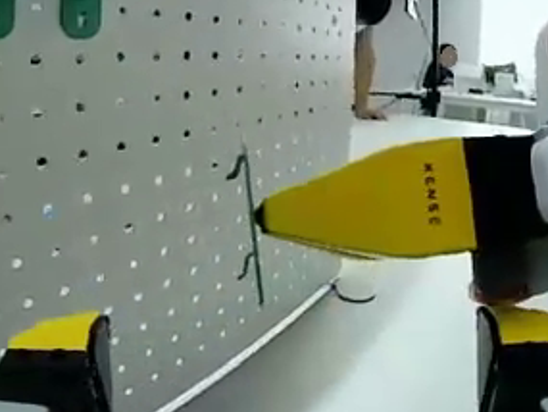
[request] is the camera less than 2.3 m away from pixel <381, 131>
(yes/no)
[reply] yes
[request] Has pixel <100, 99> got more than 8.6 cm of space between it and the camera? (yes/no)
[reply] yes
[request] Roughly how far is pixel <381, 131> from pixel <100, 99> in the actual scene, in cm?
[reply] 139 cm
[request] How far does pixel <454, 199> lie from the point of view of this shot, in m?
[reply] 0.08 m
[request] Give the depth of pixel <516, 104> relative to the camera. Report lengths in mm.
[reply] 2910 mm
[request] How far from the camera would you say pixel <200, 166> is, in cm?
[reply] 28 cm
